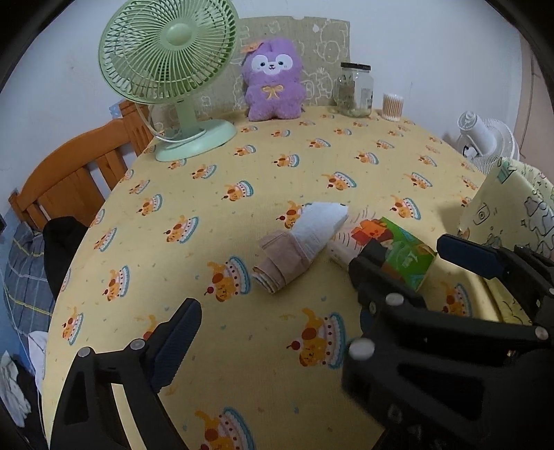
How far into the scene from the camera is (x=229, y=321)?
13.5 centimetres

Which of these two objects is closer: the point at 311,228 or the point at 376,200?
the point at 311,228

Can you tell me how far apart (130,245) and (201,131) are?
27.6 centimetres

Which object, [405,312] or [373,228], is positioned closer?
[405,312]

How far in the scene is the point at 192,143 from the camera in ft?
1.059

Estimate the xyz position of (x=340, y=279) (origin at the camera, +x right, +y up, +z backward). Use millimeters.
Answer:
(44, -27, -150)

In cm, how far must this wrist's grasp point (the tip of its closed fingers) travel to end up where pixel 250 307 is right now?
2.4

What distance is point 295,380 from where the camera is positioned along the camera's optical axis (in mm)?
106

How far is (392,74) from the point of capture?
419 mm

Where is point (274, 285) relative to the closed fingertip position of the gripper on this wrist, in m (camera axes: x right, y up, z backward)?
(-0.003, 0.006, -0.011)

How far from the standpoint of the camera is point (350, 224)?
0.514ft

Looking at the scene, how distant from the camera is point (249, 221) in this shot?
199 mm

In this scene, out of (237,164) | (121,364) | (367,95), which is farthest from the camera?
(367,95)

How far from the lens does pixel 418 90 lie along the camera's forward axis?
0.447 m

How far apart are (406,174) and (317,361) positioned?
255 mm

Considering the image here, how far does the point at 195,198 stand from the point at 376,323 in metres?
0.228

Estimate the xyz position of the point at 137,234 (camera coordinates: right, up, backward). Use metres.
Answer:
(-0.159, 0.009, -0.201)

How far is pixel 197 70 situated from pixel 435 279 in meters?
0.377

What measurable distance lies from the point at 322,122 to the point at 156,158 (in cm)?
34.2

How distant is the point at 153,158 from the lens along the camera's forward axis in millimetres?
350

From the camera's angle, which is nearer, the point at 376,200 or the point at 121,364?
the point at 121,364

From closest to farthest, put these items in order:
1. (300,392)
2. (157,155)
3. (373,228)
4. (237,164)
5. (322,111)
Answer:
(300,392) → (373,228) → (237,164) → (157,155) → (322,111)

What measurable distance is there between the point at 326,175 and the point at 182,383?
0.820 feet

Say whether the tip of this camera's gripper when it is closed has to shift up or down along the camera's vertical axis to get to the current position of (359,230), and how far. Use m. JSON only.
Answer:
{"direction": "up", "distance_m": 0.043}

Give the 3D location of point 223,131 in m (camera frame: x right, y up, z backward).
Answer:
(-0.105, 0.208, -0.353)

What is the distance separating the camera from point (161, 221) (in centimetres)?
21.1

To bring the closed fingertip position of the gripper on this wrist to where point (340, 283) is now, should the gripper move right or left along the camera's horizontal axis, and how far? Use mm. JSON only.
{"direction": "right", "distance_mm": 44}
